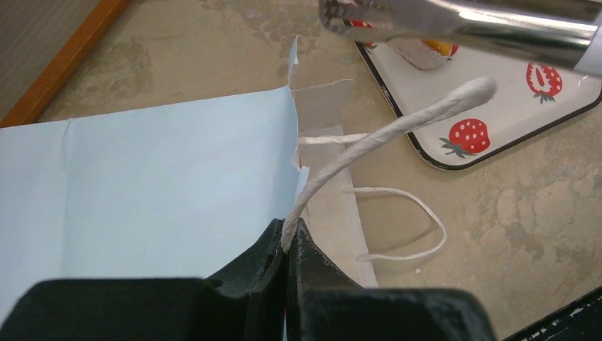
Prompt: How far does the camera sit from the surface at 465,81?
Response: 376 mm

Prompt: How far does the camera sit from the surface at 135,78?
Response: 359 mm

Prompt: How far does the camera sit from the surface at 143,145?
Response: 338 mm

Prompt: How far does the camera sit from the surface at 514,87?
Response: 378 mm

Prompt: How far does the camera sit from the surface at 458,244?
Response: 332 mm

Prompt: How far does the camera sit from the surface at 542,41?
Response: 135 mm

